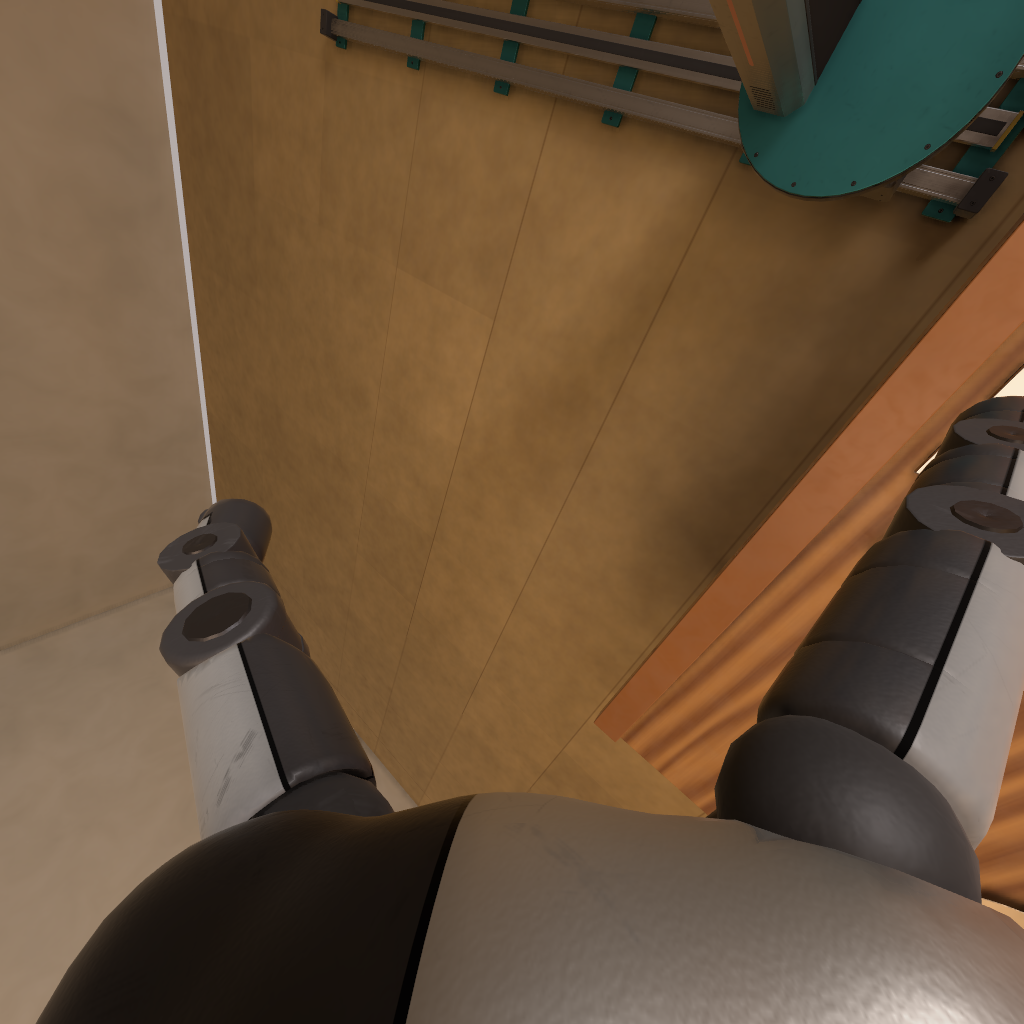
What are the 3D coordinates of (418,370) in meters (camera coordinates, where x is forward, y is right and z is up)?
(2.034, -0.449, 0.679)

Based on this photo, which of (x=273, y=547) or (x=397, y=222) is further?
(x=273, y=547)

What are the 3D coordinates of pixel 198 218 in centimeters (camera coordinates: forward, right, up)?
(277.3, -205.1, 192.0)

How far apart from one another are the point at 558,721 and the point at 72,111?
426.2 centimetres

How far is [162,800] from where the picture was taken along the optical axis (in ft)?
10.52

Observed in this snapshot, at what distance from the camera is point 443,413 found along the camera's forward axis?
6.648 ft

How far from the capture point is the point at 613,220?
133.1 cm

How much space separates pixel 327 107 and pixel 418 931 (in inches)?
105.87

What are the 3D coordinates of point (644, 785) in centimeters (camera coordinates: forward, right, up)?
(201.8, 63.1, -130.2)

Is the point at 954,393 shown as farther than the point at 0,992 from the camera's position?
No

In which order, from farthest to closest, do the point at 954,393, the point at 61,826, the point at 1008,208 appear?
the point at 61,826 → the point at 1008,208 → the point at 954,393

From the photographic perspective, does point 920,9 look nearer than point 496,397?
Yes

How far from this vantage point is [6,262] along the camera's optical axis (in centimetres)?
246.4

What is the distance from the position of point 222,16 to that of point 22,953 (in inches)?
206.49

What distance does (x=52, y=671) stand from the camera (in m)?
3.62

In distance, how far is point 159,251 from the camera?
2941 millimetres

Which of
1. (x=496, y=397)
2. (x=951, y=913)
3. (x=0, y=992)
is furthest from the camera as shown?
(x=0, y=992)

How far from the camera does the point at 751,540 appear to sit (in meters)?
0.63

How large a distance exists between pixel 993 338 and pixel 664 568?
1236mm

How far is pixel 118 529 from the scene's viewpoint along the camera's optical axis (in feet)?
12.43

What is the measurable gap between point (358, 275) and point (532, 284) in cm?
102.4

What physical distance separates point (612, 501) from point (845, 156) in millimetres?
1077

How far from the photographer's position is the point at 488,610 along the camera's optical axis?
7.515ft
